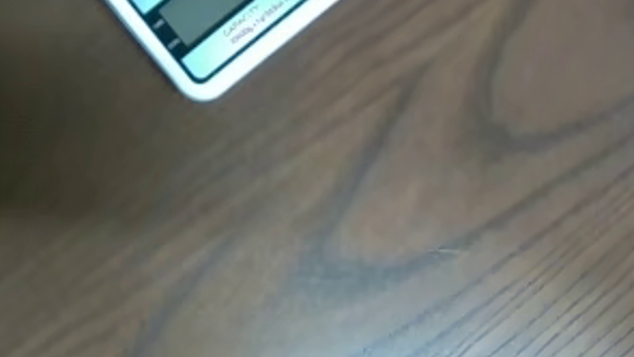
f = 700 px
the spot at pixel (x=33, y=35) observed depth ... 30.4 centimetres
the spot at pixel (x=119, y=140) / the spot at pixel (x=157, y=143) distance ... 1.7 centimetres
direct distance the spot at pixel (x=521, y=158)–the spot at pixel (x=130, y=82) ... 17.5 centimetres
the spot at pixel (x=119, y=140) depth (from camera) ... 30.3 centimetres
